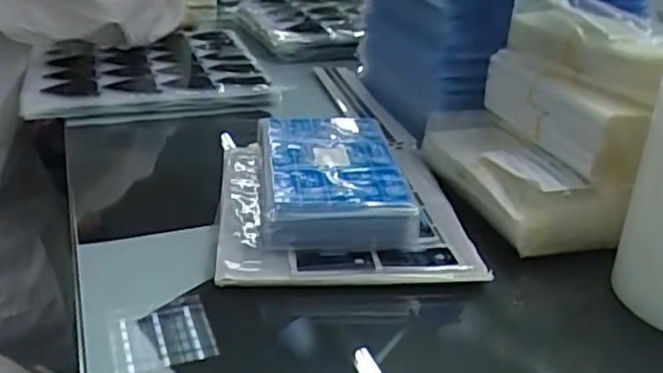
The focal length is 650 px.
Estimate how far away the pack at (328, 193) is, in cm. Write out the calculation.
Edges: (259, 206), (418, 206)
Real size ≈ 14.3 cm
Size in pixels = 418 − 259 = 159 px
Depth = focal length × real size ÷ size in pixels = 650 × 14.3 ÷ 159 = 58.5 cm
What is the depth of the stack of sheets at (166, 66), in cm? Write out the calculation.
Edges: (19, 113), (280, 92)
Real size ≈ 37.6 cm
Size in pixels = √((280 − 19)² + (113 − 92)²) = 262 px
Depth = focal length × real size ÷ size in pixels = 650 × 37.6 ÷ 262 = 93.3 cm
